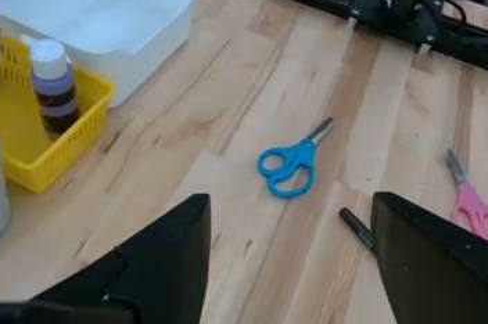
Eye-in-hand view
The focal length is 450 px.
How distant is the bottle near (50, 72) from the gripper fingertips? Roughly is fine.
about 313 mm

How far away along the pointing direction is the scissors near (297, 154) from the gripper fingertips? Roughly is fine.
about 325 mm

